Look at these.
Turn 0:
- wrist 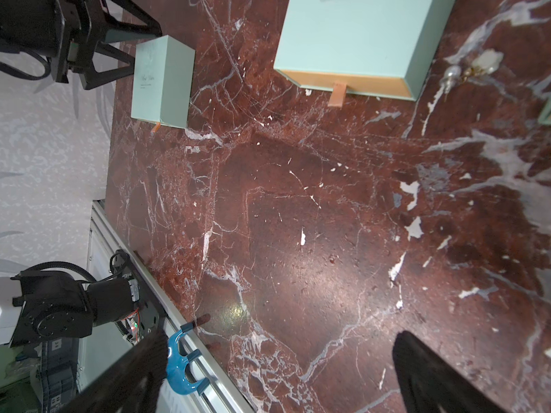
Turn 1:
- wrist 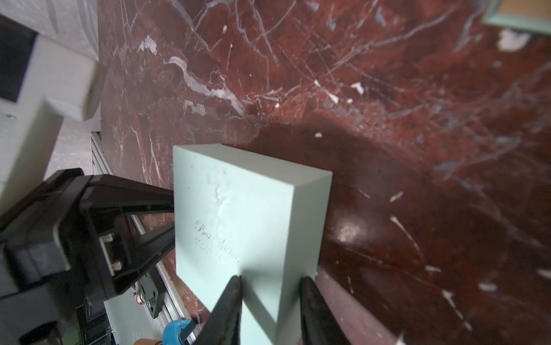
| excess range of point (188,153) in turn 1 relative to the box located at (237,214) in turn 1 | 2.3 cm |
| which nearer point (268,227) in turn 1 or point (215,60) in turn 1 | point (268,227) in turn 1 |
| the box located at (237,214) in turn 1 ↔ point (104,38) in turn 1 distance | 39.6 cm |
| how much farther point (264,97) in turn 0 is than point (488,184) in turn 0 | 10.1 cm |
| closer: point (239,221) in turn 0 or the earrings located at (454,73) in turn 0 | the earrings located at (454,73) in turn 0 |
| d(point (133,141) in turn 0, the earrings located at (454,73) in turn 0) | 47.1 cm |
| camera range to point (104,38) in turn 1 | 30.8 cm |
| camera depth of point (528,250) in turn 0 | 11.4 cm |
